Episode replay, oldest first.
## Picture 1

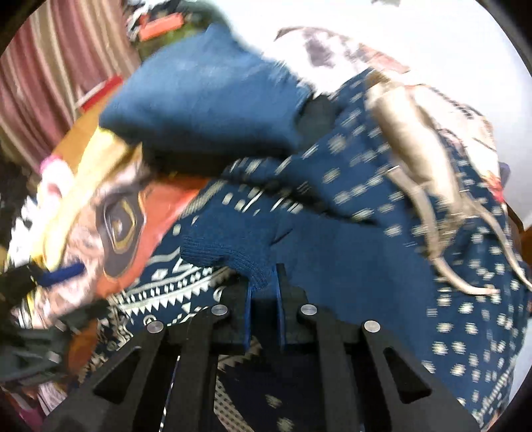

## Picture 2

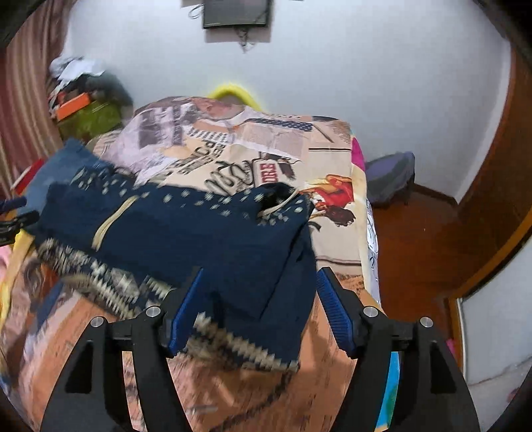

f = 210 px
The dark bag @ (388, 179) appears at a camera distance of 1.051m.
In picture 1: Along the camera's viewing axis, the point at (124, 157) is 0.279m out.
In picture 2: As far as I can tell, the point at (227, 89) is 1.132m from the camera.
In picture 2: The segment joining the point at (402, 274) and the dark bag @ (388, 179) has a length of 0.564m.
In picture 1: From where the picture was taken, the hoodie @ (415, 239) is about 0.135m away.
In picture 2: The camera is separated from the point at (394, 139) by 1.157m.
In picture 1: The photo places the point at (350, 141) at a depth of 0.166m.
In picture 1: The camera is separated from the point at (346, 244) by 0.136m.
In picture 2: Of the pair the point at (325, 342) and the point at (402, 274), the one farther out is the point at (402, 274).
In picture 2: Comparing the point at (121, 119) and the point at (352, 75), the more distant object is the point at (121, 119).
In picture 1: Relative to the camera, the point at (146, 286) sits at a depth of 0.157m.
